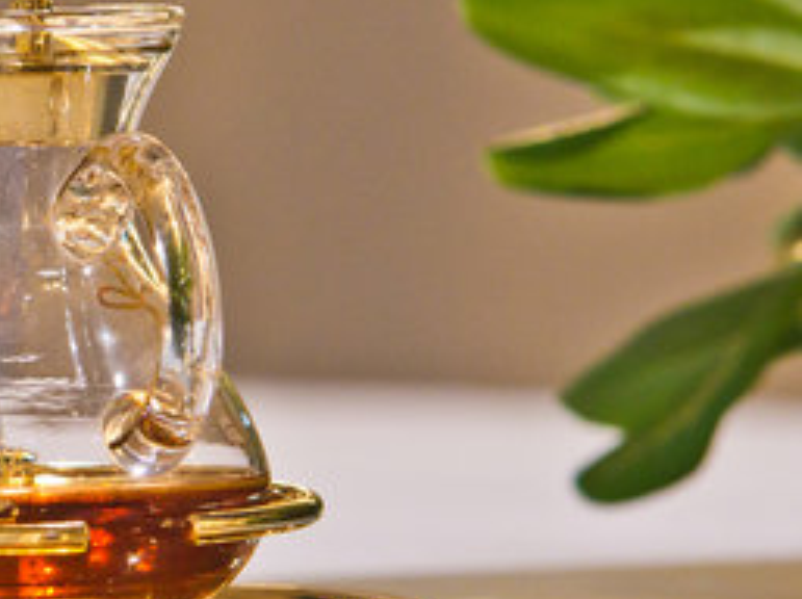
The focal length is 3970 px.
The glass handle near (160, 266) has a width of 28 mm.
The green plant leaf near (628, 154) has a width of 20 mm.
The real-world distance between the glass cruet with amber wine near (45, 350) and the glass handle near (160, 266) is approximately 27 mm.
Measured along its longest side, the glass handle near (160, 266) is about 60 mm.
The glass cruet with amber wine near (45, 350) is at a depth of 714 mm.
